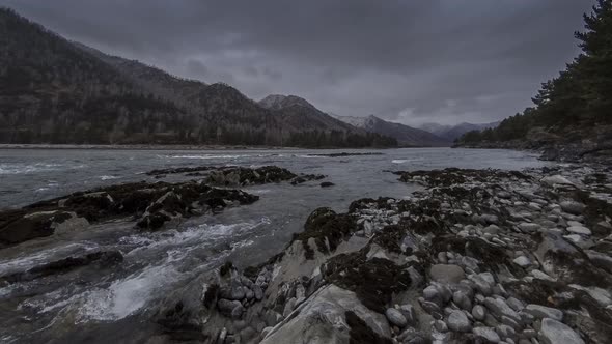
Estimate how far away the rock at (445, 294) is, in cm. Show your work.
Edge pixels: (438, 283), (447, 302)
True size ≈ 31.9 cm
Apparent size = sqrt((447 - 438)^2 + (302 - 283)^2) = 21 px
Focal length ≈ 250 px
Distance = focal length * true size / apparent size = 250 * 31.9 / 21 = 379.8 cm
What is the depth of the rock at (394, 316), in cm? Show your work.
Edge pixels: (387, 308), (405, 326)
True size ≈ 32.1 cm
Apparent size = sqrt((405 - 387)^2 + (326 - 308)^2) = 25 px
Distance = focal length * true size / apparent size = 250 * 32.1 / 25 = 321.0 cm
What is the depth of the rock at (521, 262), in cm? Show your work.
Edge pixels: (512, 261), (530, 261)
True size ≈ 34.2 cm
Apparent size = 530 - 512 = 18 px
Distance = focal length * true size / apparent size = 250 * 34.2 / 18 = 475.0 cm
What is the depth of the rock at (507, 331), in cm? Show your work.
Edge pixels: (496, 331), (515, 331)
True size ≈ 22.0 cm
Apparent size = 515 - 496 = 19 px
Distance = focal length * true size / apparent size = 250 * 22.0 / 19 = 289.5 cm
